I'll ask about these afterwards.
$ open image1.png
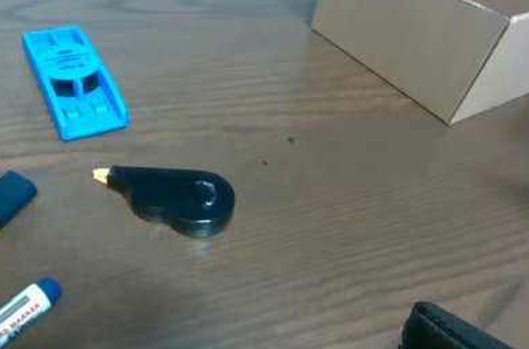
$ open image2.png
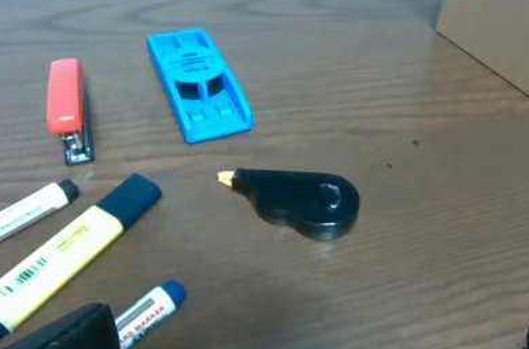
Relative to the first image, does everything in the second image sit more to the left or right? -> right
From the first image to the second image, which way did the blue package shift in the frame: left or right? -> right
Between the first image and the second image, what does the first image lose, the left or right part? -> left
